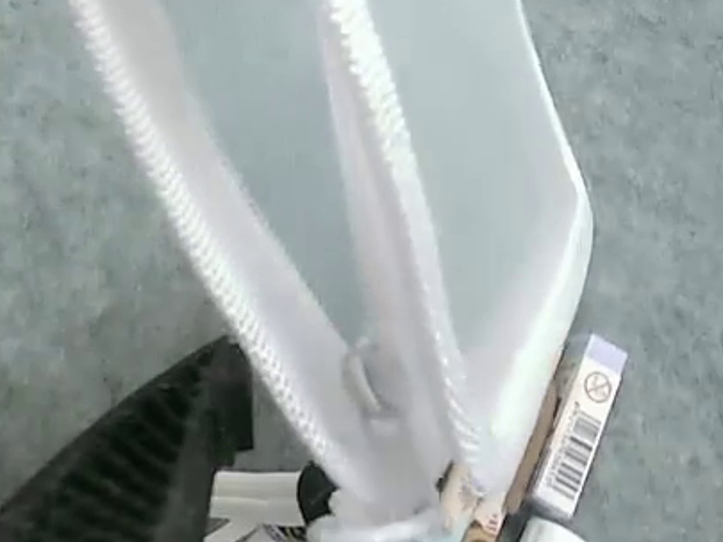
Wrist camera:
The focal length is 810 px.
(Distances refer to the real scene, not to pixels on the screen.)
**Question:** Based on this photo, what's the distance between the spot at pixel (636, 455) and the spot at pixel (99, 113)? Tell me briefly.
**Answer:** 211mm or so.

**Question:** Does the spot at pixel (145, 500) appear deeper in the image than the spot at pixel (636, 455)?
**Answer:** no

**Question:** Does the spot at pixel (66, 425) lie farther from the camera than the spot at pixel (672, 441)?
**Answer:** no

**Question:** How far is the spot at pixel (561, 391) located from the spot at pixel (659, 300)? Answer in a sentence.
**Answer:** They're about 59mm apart.

